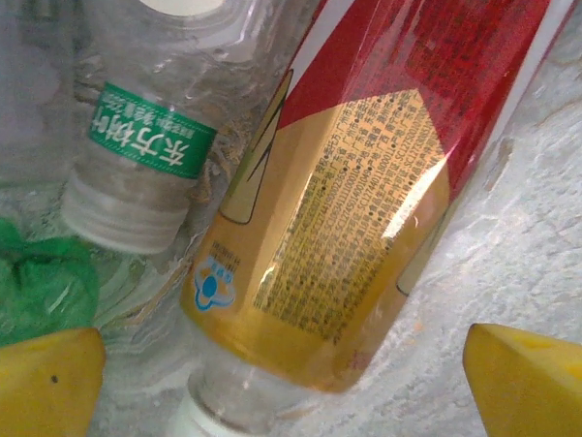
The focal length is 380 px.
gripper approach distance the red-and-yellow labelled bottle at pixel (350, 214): 0.6 in
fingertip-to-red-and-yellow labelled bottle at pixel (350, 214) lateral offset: 0.7 in to the right
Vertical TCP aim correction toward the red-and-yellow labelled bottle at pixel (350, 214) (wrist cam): up
